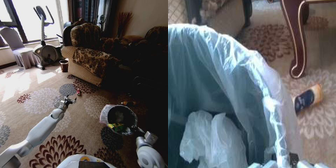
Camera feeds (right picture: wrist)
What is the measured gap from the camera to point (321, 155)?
2.089 ft

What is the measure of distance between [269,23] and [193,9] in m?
0.888

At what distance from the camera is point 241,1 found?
5.118 ft

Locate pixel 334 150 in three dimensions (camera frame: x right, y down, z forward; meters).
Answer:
(0.299, 0.180, 0.640)

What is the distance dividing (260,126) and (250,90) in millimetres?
38

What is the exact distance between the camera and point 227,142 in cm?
23.9

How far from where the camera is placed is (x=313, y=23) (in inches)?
59.29

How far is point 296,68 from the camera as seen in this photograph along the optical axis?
97.8cm

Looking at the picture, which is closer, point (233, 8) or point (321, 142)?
point (321, 142)

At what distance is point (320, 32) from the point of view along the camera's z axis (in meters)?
1.374

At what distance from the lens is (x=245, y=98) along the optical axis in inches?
8.42

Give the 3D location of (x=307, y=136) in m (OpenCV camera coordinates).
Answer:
(0.219, 0.155, 0.706)

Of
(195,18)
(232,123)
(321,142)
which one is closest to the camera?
(232,123)

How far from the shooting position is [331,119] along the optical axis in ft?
2.443

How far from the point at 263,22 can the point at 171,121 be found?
1.532 m

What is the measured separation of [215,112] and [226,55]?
0.085 meters

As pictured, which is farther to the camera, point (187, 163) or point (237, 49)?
point (187, 163)

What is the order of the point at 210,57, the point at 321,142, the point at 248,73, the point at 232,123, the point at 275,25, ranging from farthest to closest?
the point at 275,25
the point at 321,142
the point at 232,123
the point at 210,57
the point at 248,73

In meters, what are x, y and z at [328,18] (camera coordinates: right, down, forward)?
(0.646, -0.412, 1.530)

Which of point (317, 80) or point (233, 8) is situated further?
point (233, 8)

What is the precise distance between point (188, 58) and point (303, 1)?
28.76 inches

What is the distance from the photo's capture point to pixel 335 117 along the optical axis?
0.748 metres

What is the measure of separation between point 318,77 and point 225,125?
819mm
